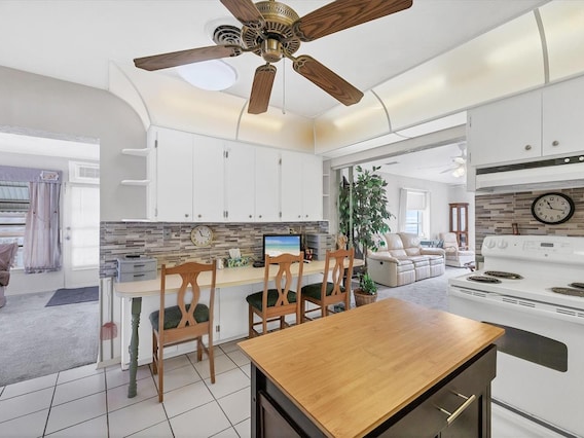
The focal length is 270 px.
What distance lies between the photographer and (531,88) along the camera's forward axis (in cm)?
190

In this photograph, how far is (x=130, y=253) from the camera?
2.89 m

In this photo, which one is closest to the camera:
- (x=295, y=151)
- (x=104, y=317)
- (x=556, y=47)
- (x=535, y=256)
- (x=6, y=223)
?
(x=556, y=47)

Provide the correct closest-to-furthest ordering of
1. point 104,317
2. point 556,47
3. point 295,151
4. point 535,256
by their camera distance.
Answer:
point 556,47, point 535,256, point 104,317, point 295,151

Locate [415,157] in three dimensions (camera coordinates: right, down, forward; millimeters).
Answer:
(2594, -1275, 5512)

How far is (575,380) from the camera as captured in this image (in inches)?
58.8

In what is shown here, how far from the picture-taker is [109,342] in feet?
8.90

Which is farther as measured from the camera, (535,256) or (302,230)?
(302,230)

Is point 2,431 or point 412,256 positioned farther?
point 412,256

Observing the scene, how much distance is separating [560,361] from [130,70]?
12.9 ft

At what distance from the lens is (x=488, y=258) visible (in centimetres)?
238

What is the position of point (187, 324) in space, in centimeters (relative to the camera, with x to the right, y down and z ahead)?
(-86, 88, 232)

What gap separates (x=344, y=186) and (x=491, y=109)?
9.07 ft

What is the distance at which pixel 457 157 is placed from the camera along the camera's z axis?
5.22 metres

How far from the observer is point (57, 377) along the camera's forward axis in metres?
2.51

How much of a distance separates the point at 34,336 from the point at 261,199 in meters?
3.13

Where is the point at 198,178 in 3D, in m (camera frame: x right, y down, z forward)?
(-0.99, -0.44, 2.97)

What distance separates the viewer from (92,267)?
5837mm

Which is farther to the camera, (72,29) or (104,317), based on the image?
(104,317)

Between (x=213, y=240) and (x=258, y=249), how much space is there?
1.97ft

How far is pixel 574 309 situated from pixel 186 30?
3.09 m

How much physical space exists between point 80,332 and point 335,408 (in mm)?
3999

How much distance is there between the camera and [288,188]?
362 centimetres
